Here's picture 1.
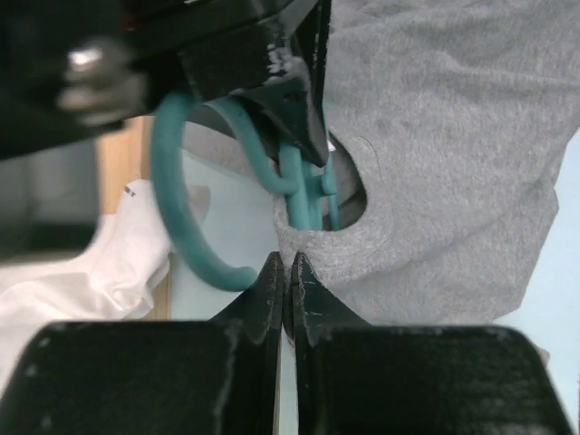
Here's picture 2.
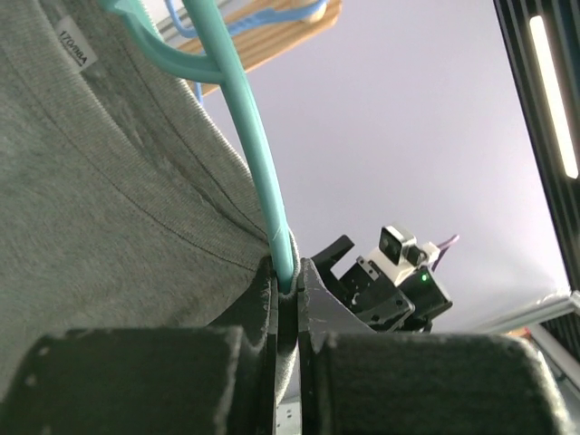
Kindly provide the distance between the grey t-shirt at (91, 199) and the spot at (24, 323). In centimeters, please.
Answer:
7.7 centimetres or so.
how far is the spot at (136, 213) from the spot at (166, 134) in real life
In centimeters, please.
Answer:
Roughly 3.7 centimetres in a straight line.
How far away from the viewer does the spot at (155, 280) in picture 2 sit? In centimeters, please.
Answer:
Depth: 15.4 centimetres.
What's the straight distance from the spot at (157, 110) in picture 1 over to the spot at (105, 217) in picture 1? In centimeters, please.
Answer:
42.4 centimetres
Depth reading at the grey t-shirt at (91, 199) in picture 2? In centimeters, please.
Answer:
Looks like 14.8 centimetres.
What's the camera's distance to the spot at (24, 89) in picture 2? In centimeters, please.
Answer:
It's roughly 13.3 centimetres from the lens.
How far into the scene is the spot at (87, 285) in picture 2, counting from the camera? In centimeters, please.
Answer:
Maybe 16.0 centimetres.
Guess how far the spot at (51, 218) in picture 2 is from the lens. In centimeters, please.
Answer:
The camera is 15.4 centimetres from the spot at (51, 218) in picture 2.
